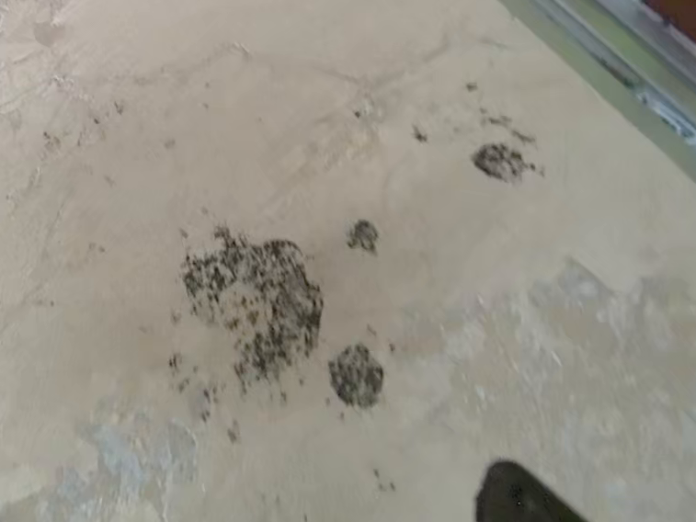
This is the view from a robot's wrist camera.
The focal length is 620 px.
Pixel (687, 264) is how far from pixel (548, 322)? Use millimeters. 50 millimeters
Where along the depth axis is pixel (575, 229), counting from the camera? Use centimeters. 25.5 centimeters
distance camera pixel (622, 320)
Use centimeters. 24.5 centimeters
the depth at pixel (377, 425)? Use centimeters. 22.9 centimeters
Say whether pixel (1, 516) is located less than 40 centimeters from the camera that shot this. Yes
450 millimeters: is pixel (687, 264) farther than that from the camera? No
